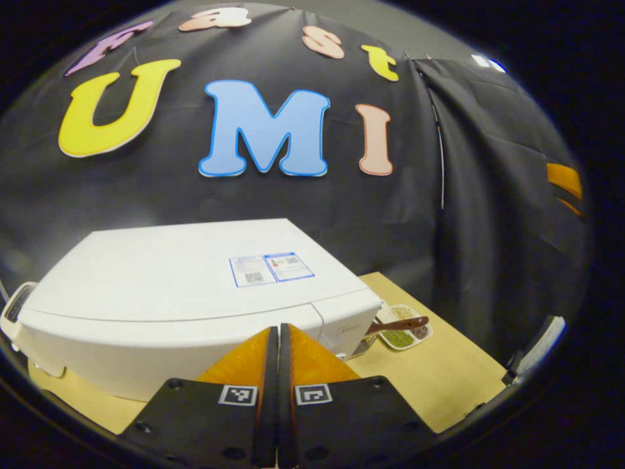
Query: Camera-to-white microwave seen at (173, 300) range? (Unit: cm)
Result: 15.4cm
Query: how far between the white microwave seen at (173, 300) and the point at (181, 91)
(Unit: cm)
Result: 53.2cm
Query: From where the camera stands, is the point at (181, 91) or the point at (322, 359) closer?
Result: the point at (322, 359)
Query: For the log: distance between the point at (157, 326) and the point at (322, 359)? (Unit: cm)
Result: 13.6cm
